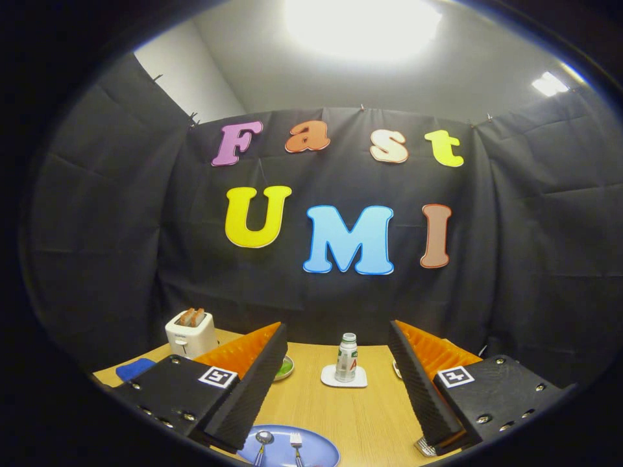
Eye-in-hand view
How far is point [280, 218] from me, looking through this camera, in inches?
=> 31.3
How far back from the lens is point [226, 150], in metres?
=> 0.877
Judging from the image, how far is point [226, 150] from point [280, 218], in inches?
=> 19.9
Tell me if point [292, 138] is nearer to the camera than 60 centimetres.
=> No
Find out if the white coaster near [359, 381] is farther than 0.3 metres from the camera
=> Yes
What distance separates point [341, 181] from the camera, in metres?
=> 0.778
